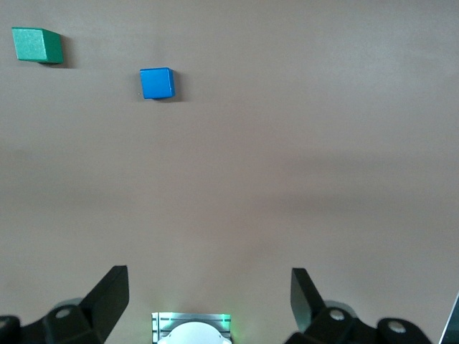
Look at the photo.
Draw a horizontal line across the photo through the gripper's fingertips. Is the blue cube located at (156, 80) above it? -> yes
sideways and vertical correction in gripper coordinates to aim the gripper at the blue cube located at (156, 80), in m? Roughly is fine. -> left 0.12 metres, up 0.18 metres
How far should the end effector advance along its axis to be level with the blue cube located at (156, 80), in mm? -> 340 millimetres
